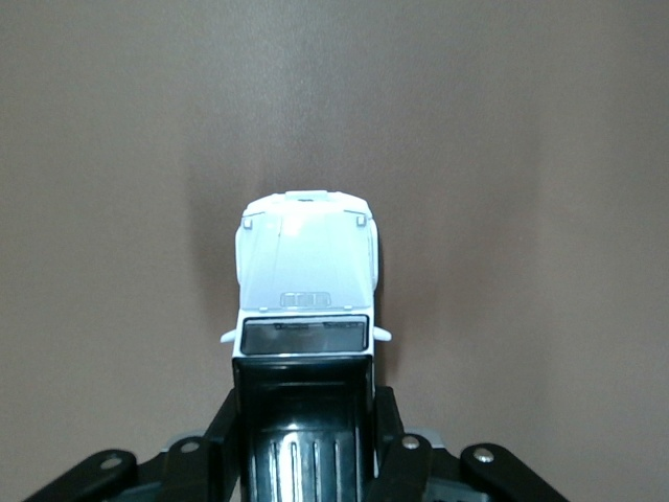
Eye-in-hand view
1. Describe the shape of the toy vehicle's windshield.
The windshield is roughly a wide rectangle.
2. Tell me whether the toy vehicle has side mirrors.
Yes, a side mirror sticks out on each side of it.
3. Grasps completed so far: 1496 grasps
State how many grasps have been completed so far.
1496 grasps
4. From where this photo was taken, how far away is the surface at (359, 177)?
165 mm
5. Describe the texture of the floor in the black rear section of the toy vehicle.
It has raised parallel ridges running lengthwise.
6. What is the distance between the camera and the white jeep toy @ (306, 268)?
142 mm
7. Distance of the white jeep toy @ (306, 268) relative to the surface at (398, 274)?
46 mm
